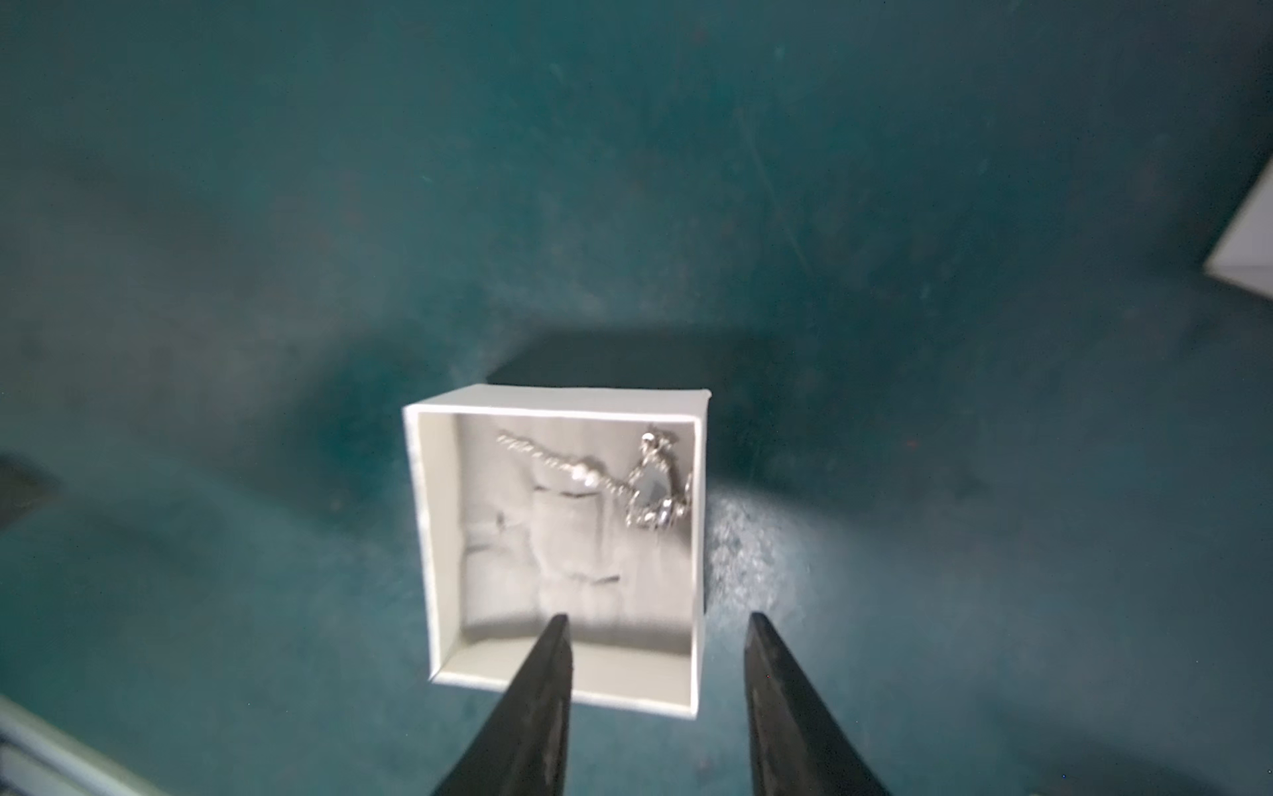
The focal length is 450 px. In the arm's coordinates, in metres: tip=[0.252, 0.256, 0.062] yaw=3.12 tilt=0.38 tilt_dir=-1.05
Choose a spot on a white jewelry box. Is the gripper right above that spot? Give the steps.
White jewelry box: pixel (479, 490)
Going straight down, the gripper lands at: (675, 556)
Gap right in the picture: about -0.062 m
Gap up in the picture: about 0.014 m
Picture right, in the arm's axes = (cos(yaw), sin(yaw)) = (cos(3.12), sin(3.12)) = (-1.000, 0.022)
Picture up, in the arm's axes = (-sin(yaw), cos(yaw)) = (-0.022, -1.000)
Move = gap right * picture right + gap up * picture up = -0.062 * (-1.000, 0.022) + 0.014 * (-0.022, -1.000) = (0.062, -0.015) m
Goal = tip + move = (0.252, 0.256) + (0.062, -0.015) = (0.314, 0.241) m
Distance to move = sqrt(0.062^2 + (-0.015)^2) = 0.064 m
Lined up (within 0.02 m)? 0.064 >= 0.02, so no
